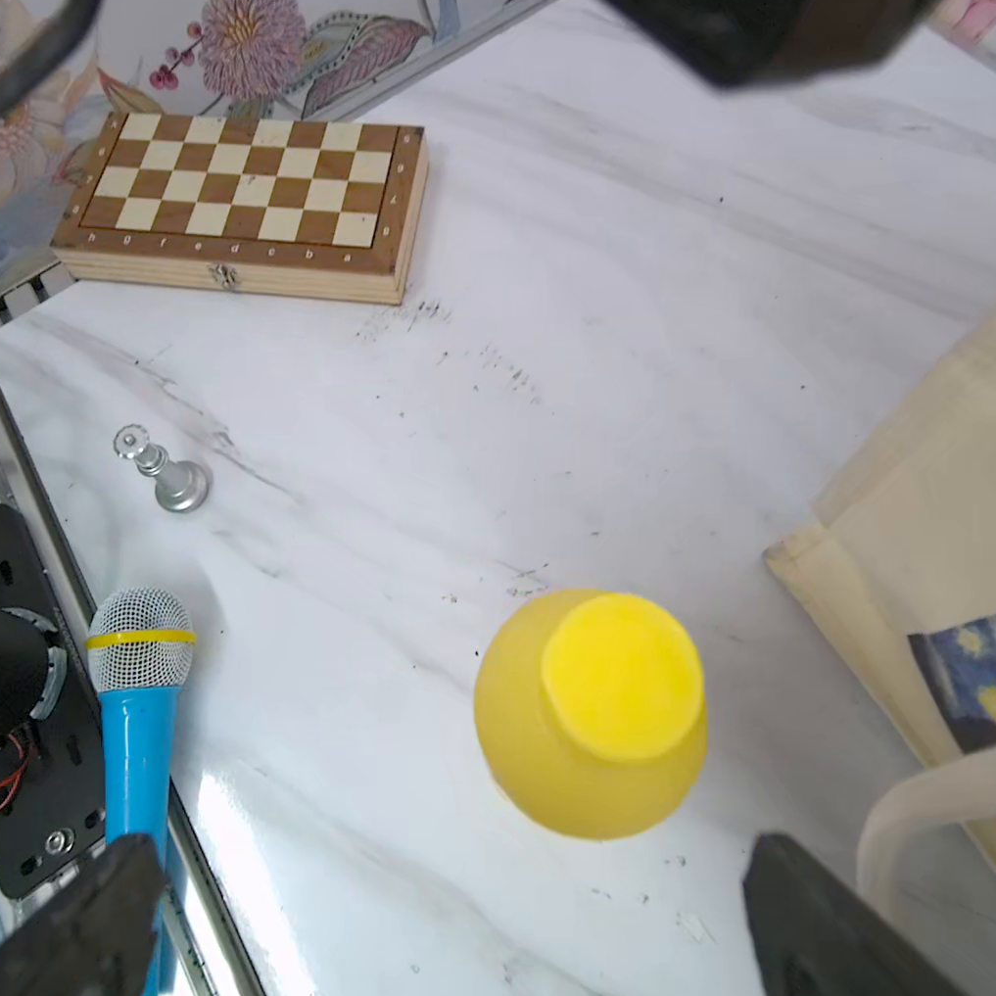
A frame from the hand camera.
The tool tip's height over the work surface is 24.9 cm.
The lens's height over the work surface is 35.7 cm.
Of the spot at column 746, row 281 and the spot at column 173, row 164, the spot at column 746, row 281 is lower.
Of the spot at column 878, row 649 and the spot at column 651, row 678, the spot at column 651, row 678 is higher.
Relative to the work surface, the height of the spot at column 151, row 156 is 2.8 cm.
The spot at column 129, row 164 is 2.8 cm above the work surface.
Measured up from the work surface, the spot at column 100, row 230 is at 2.8 cm.
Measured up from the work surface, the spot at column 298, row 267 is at 2.7 cm.
